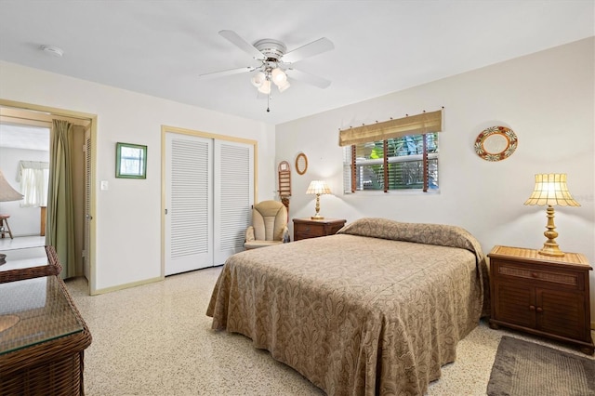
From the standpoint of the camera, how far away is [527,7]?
1.95m

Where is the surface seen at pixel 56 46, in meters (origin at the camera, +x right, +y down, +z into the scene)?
(-2.11, -1.33, 2.45)

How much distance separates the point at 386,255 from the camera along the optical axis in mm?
2375

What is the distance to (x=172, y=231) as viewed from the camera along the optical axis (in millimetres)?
4016

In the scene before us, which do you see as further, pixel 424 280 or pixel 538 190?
pixel 538 190

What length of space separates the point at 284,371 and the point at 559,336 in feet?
6.86

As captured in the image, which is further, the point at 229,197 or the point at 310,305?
the point at 229,197

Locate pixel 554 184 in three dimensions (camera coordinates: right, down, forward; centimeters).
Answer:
(209, -11, 228)

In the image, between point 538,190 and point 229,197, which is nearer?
point 538,190

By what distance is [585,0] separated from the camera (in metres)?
1.89

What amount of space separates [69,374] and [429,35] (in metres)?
2.92

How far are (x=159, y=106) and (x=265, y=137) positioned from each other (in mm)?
1836

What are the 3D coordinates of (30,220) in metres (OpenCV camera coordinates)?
(-6.68, 0.57, 7.02)

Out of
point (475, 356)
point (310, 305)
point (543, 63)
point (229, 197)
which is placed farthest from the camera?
point (229, 197)

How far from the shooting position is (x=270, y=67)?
2494mm

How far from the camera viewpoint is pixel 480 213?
114 inches

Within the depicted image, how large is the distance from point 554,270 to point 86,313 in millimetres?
4162

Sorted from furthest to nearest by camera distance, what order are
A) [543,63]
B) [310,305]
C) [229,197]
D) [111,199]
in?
[229,197]
[111,199]
[543,63]
[310,305]

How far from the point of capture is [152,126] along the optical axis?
378 cm

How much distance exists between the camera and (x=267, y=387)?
175 centimetres

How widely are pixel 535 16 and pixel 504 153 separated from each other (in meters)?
1.18

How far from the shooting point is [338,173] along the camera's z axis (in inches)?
164

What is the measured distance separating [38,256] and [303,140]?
3.65m
